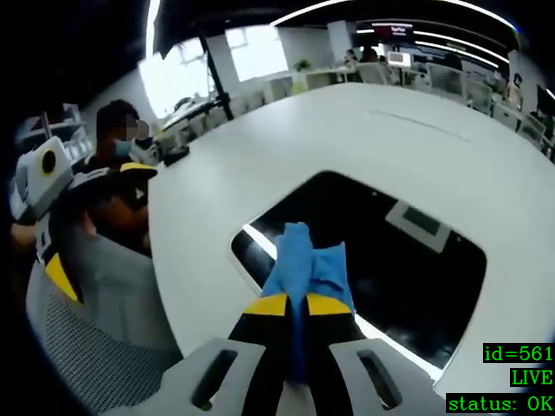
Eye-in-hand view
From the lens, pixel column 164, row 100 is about 2.804 m away.
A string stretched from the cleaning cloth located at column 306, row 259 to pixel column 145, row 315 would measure 0.179 m.
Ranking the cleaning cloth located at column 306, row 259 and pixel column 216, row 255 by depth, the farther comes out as pixel column 216, row 255.
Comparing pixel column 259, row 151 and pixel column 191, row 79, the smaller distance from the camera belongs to pixel column 259, row 151.
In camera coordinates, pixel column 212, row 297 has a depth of 0.149 m.
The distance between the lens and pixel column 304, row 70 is 3.177 m.
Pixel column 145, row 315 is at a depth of 0.126 m.
